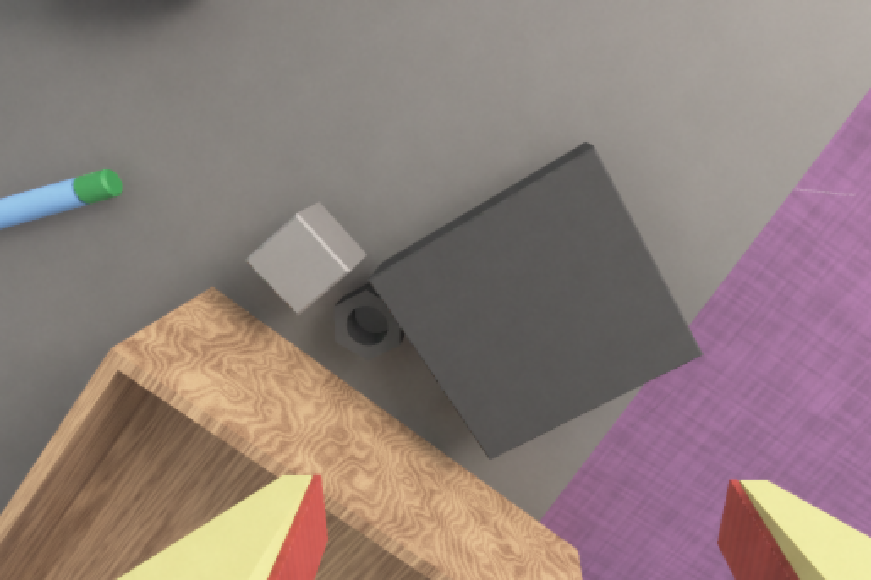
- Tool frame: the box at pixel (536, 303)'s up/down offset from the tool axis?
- In the wrist camera image, the vertical offset of the box at pixel (536, 303) from the gripper's pointing line is 0.009 m up.
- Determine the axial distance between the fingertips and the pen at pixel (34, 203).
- In the gripper's forward direction, the gap from the tips to the pen at pixel (34, 203) measures 0.123 m.
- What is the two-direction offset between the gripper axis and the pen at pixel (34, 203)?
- The lateral and vertical move bringing the gripper in line with the pen at pixel (34, 203) is 0.179 m to the left and 0.040 m up.
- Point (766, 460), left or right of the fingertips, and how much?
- The arm's lateral step to align the jaws with point (766, 460) is 0.115 m to the right.
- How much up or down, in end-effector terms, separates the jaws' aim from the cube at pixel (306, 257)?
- The TCP, moving up or down in the tool frame to center on the cube at pixel (306, 257), needs to go 0.025 m up.
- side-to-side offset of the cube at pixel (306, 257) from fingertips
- Measured sideways from the fingers, the position of the cube at pixel (306, 257) is 0.072 m to the left.
